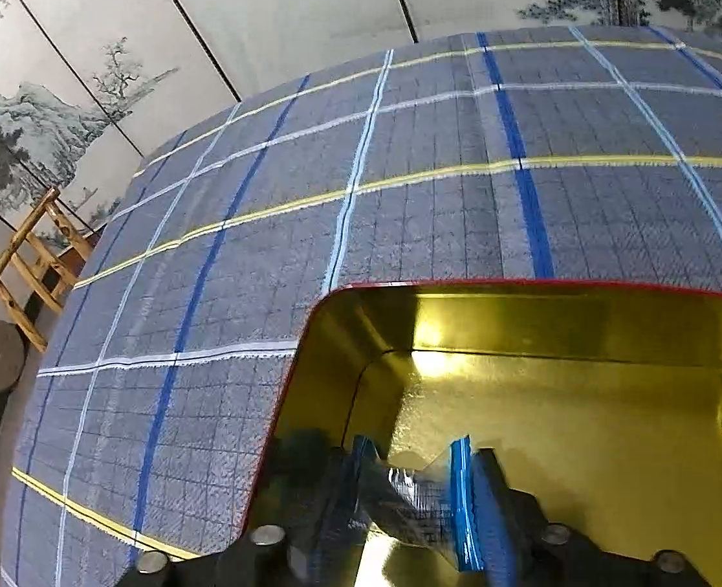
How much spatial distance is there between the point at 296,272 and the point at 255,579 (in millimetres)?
175

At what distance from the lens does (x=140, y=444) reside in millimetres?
197

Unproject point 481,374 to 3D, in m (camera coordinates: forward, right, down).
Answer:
(0.143, 0.045, 0.030)

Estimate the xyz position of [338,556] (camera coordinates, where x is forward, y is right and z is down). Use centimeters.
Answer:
(7.5, -0.7, 5.8)

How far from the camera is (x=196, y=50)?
34.17 inches

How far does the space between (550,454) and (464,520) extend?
0.135ft

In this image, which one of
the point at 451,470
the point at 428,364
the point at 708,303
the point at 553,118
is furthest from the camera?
the point at 553,118

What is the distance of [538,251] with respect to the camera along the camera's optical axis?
6.64 inches

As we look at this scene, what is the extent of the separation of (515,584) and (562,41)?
0.440 metres

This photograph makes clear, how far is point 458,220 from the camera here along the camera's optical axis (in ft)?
0.652

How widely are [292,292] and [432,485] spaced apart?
132 mm

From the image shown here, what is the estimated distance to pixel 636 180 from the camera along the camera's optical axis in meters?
0.174

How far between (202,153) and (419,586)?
0.454 meters

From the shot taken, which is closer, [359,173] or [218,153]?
[359,173]

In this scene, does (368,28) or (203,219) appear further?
(368,28)

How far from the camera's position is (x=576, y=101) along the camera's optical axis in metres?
0.233

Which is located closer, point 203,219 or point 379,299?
point 379,299

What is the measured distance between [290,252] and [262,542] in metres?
0.180

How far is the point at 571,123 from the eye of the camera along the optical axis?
21.9 cm

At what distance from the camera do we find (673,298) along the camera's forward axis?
86 millimetres

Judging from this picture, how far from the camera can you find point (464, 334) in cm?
13.5

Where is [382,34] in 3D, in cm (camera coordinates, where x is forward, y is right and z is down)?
(81.6, 2.9, -63.0)

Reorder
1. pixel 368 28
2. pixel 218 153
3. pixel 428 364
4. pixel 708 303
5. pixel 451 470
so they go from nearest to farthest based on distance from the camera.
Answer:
pixel 708 303, pixel 451 470, pixel 428 364, pixel 218 153, pixel 368 28
